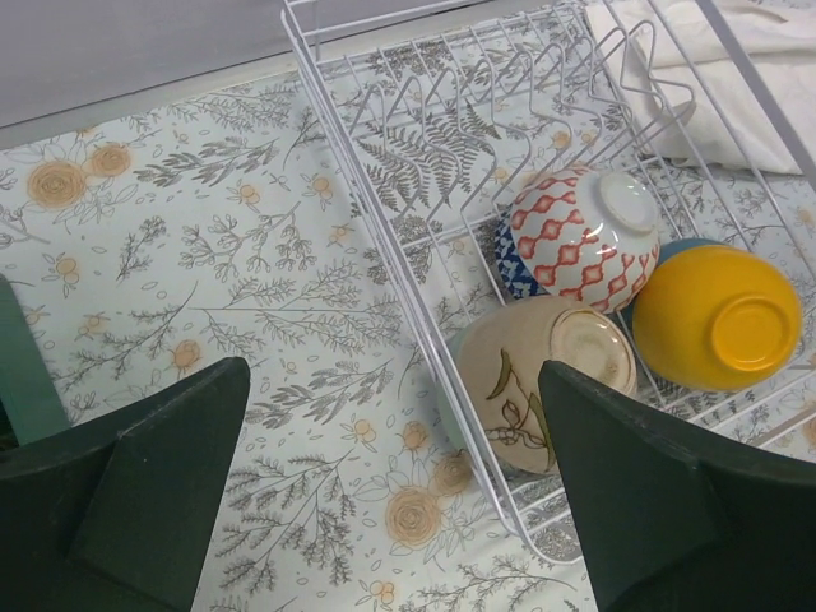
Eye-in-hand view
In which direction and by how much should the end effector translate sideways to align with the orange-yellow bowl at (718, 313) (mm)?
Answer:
211 millimetres right, roughly.
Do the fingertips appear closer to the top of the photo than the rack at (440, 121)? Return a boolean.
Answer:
False.
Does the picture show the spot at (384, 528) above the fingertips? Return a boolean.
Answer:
False.
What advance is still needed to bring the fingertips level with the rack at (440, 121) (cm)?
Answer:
32.6 centimetres.
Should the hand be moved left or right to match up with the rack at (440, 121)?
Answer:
Right!
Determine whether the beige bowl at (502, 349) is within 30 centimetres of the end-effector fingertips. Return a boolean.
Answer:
true
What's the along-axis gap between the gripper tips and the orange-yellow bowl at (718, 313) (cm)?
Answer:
Still 12.7 centimetres.
